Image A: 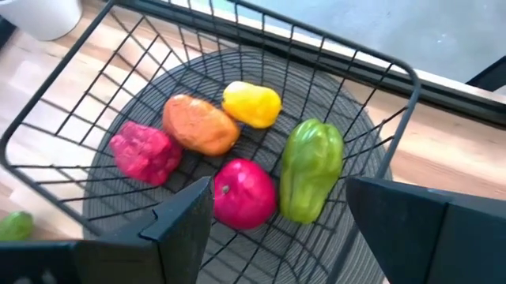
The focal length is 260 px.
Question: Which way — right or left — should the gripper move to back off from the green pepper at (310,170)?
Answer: left

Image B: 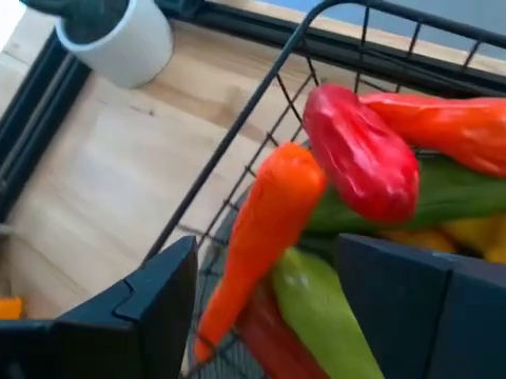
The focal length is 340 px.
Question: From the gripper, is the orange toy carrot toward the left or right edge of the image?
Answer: right

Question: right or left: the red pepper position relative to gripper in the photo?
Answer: right

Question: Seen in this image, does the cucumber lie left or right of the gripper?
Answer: right

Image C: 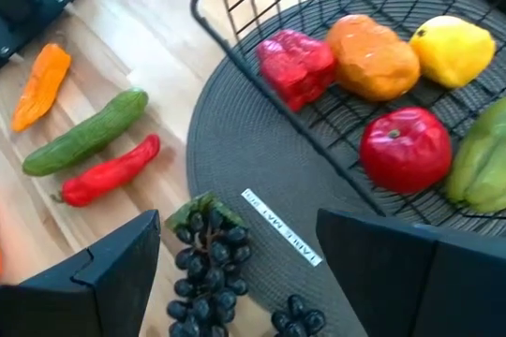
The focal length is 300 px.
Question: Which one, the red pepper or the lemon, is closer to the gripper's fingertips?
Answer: the red pepper

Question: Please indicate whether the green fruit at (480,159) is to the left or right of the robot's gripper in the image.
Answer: right

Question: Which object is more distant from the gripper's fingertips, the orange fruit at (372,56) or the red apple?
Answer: the orange fruit

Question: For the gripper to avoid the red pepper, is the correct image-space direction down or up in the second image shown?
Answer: down

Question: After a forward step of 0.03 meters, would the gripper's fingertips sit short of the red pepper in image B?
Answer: yes

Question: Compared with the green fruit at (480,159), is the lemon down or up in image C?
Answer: up

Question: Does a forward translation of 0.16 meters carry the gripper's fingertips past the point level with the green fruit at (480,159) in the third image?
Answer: yes

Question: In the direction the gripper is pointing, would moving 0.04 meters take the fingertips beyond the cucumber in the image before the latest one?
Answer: no

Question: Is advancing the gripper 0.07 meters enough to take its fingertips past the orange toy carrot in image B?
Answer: yes

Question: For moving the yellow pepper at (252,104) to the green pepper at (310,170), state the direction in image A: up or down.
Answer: down

